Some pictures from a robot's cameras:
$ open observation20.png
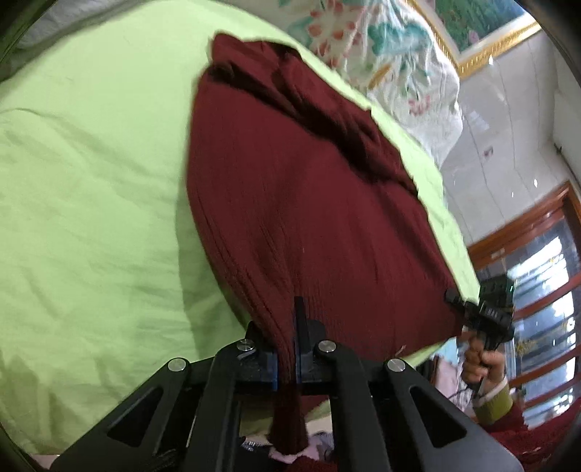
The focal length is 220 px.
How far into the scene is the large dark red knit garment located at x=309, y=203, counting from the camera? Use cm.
19.1 centimeters

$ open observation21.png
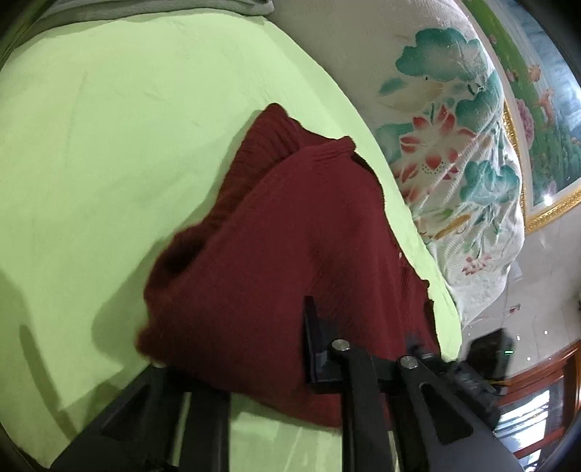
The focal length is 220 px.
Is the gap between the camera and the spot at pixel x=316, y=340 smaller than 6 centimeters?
no

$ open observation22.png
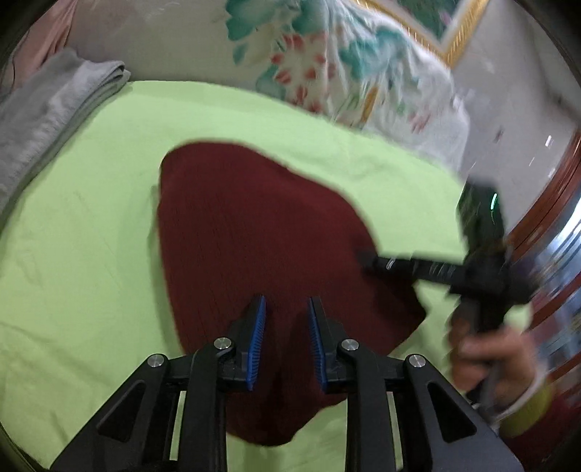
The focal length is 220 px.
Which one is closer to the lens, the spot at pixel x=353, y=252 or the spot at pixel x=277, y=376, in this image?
the spot at pixel x=277, y=376

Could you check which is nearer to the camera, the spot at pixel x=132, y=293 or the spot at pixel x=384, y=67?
the spot at pixel x=132, y=293

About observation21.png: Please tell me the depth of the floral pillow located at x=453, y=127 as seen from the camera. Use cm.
29.7 centimeters

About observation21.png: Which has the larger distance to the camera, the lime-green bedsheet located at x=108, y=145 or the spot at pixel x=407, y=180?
the spot at pixel x=407, y=180

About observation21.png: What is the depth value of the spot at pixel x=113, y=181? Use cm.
8.1 centimeters

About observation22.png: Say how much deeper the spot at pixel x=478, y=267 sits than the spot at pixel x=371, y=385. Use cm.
6.8 centimeters

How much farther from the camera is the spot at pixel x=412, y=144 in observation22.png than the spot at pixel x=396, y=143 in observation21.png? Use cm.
30.5 centimeters

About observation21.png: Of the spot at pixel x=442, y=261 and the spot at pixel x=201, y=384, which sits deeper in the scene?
the spot at pixel x=442, y=261

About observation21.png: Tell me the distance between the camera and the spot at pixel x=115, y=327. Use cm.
6.9 centimeters

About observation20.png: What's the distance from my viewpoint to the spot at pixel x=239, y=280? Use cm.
11.1 centimeters

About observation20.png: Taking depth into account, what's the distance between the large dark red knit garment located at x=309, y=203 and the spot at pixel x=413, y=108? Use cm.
82.0 centimeters

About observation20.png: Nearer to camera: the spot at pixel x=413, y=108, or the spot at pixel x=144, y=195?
the spot at pixel x=144, y=195

